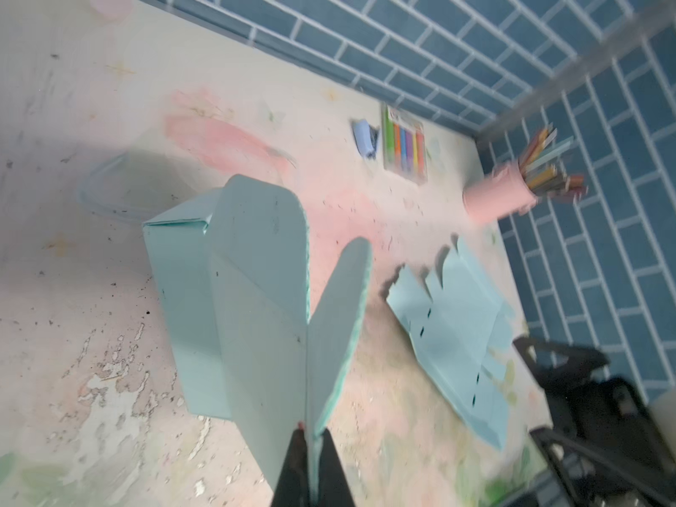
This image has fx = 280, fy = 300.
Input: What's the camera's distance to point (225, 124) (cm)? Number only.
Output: 40.1
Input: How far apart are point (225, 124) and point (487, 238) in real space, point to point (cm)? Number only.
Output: 60.7
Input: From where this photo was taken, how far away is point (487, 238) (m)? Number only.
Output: 0.708
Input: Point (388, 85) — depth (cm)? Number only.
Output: 65.5
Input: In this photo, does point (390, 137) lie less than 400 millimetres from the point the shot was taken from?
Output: Nope
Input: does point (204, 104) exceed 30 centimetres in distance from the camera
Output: Yep
